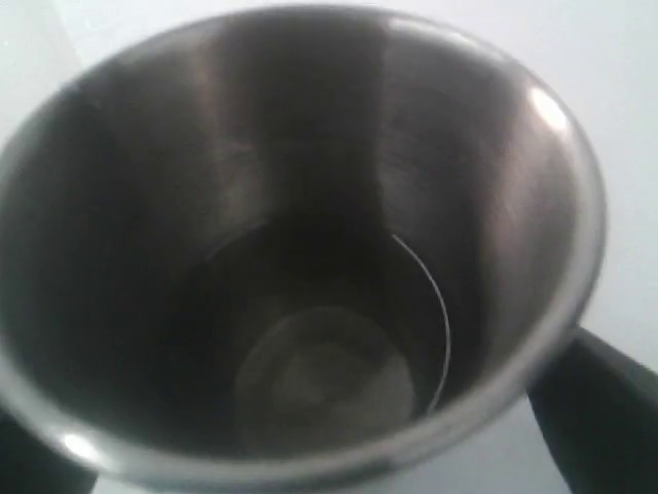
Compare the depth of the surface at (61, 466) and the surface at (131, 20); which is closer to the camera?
the surface at (61, 466)
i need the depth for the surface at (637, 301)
7.1 in
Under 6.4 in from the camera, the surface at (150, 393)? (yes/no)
yes
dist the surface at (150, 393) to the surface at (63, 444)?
1.4 in
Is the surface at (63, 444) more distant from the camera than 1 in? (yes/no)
yes
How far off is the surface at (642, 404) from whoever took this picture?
3.1 in
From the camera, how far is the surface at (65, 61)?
11.8 in
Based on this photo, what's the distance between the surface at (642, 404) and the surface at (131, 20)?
13.4 in
